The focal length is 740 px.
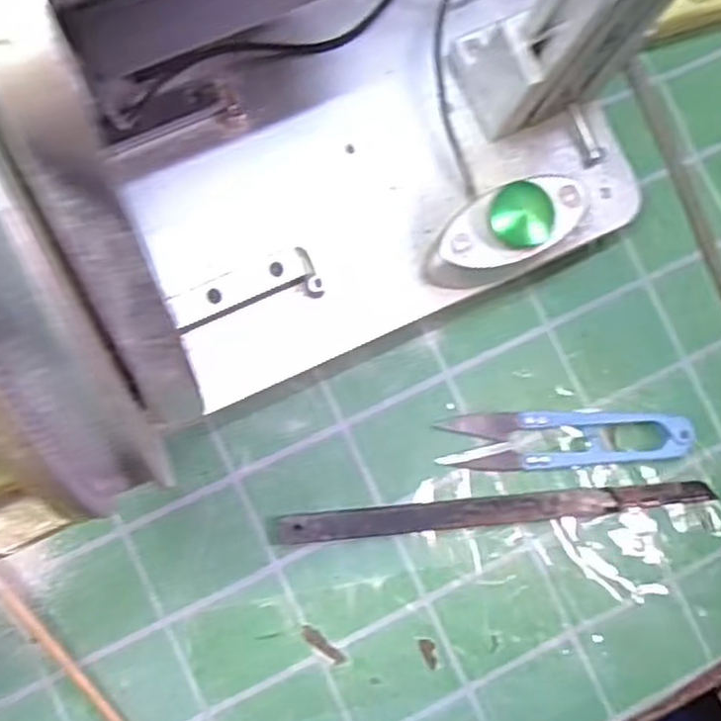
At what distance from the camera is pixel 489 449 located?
0.31 meters

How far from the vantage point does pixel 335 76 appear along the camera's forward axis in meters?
0.30

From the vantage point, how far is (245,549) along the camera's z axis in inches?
11.20

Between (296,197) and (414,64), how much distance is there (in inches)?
2.87

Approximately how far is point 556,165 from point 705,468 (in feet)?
0.46

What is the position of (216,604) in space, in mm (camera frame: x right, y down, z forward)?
(-56, 95, 278)

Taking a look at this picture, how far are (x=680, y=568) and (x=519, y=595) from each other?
0.07 meters

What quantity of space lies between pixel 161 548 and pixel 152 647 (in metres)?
0.04

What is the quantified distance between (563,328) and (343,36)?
147 mm

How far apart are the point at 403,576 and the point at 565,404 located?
0.320ft

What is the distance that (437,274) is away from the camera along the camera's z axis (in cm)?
28.8

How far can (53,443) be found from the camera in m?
0.11

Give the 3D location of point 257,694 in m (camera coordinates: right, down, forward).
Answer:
(-0.040, 0.129, 0.274)

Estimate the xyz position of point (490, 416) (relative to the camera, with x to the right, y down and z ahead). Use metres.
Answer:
(0.052, 0.024, 0.308)

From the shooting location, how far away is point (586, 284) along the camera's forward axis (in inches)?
12.91

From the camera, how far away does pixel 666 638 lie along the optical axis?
12.01 inches

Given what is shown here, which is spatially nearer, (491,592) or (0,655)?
(0,655)

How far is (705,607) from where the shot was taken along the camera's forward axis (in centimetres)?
31.2

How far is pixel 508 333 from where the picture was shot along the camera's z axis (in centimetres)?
31.8

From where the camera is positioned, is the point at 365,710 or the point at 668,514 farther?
the point at 668,514

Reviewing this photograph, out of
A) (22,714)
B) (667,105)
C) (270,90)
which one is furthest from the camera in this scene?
(667,105)

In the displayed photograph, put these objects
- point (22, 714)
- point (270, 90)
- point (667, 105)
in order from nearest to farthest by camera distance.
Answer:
point (22, 714) → point (270, 90) → point (667, 105)
